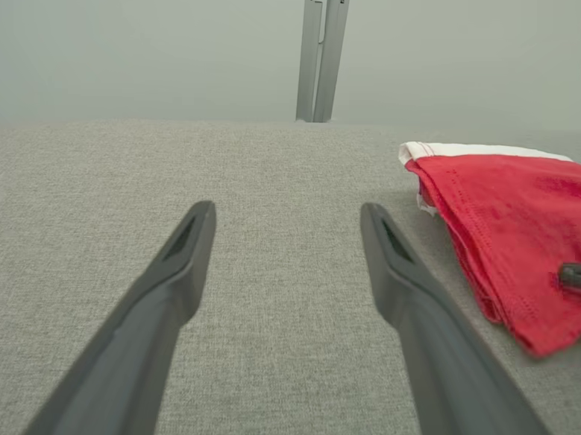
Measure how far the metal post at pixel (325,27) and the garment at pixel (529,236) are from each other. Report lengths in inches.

Going straight from the metal post at pixel (325,27) to the garment at pixel (529,236) covers 22.5 inches.

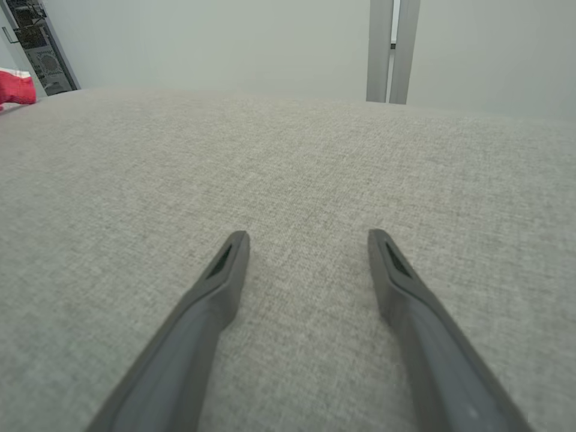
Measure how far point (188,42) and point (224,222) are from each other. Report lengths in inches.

Going straight from point (188,42) to point (224,222) covers 29.4 inches.

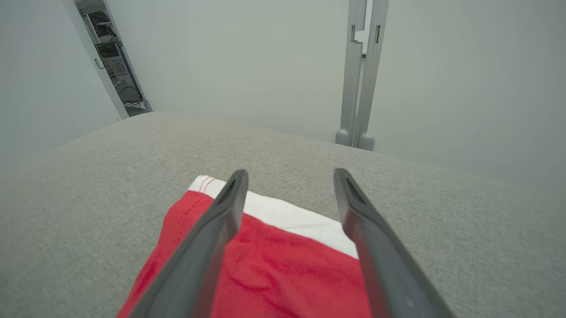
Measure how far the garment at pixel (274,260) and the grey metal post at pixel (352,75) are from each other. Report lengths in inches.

Going straight from the garment at pixel (274,260) to the grey metal post at pixel (352,75) covers 20.7 inches.

